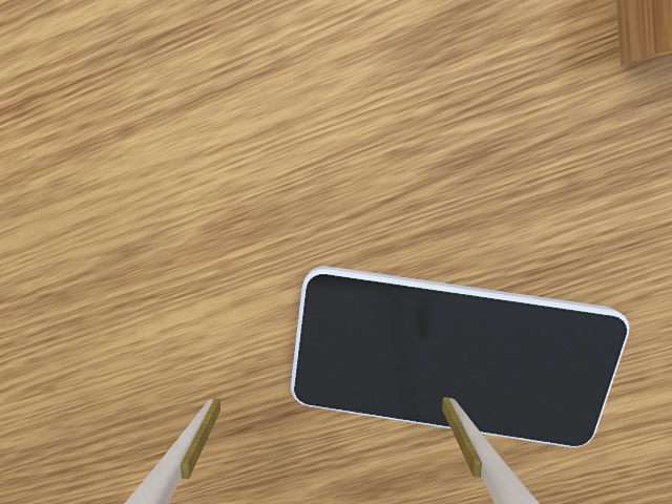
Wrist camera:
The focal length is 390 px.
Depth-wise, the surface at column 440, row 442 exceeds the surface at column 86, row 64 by 3.3 cm.
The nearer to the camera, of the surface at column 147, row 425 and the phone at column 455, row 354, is the phone at column 455, row 354.
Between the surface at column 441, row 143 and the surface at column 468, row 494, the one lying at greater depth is the surface at column 468, row 494.
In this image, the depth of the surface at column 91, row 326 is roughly 20.9 cm.
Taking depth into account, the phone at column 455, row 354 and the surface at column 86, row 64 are 21.7 cm apart.
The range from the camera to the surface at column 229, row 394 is 21.3 cm.
